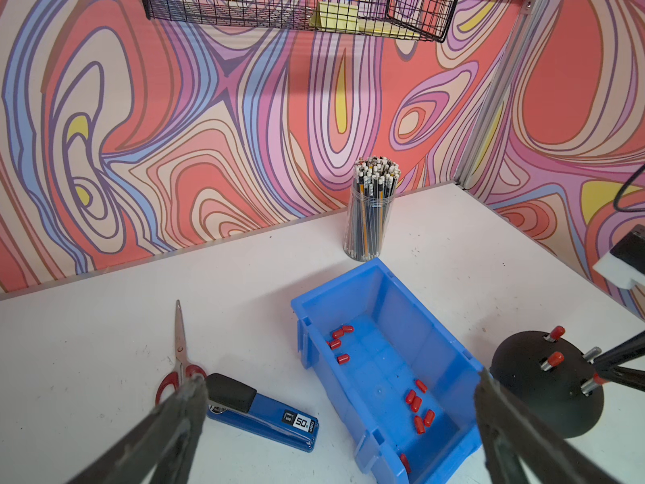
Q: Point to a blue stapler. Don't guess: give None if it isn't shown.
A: column 267, row 412
